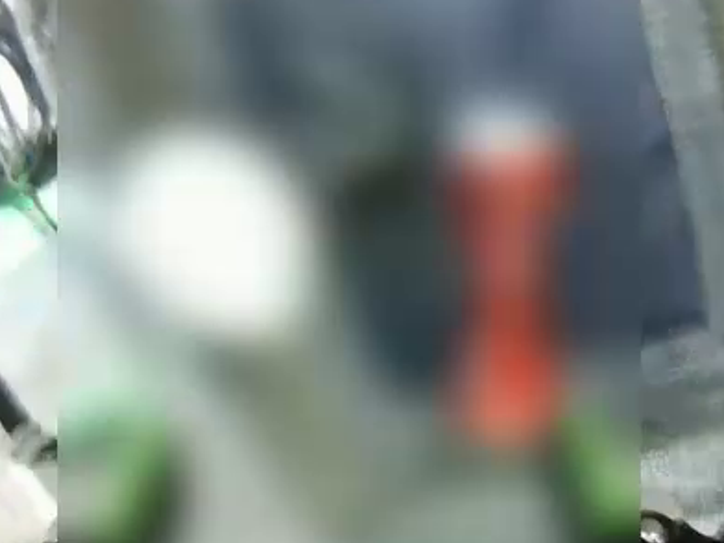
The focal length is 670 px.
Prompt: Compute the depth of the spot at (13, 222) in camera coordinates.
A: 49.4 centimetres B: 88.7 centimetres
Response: A

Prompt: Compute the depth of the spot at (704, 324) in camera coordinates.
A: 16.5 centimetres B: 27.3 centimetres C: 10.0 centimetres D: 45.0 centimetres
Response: B

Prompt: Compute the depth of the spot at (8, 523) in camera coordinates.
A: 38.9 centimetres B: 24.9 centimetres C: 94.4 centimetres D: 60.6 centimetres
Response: D

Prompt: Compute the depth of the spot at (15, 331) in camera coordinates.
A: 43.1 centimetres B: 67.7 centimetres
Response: A

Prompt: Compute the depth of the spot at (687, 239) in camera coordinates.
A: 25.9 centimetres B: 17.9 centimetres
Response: A

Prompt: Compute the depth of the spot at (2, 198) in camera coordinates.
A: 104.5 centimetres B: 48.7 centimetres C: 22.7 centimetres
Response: B

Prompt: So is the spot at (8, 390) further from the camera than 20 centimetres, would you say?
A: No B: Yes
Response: B

